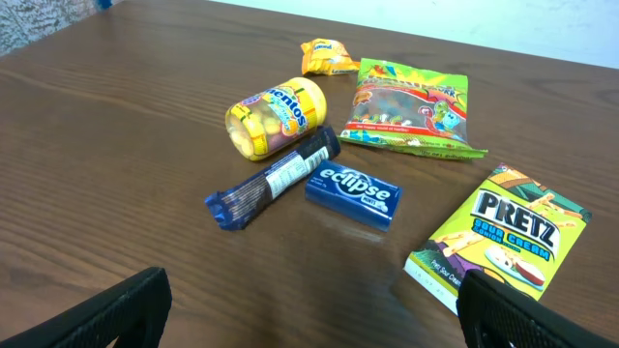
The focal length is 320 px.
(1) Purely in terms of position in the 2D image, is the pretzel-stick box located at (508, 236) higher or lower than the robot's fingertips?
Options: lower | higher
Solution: higher
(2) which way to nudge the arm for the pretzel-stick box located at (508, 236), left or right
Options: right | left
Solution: right
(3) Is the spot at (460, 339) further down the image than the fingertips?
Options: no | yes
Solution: yes
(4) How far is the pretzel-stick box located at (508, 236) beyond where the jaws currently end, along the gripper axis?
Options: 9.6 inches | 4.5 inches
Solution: 4.5 inches
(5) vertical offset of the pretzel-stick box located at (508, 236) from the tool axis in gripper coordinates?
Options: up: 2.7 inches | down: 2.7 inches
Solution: down: 2.7 inches
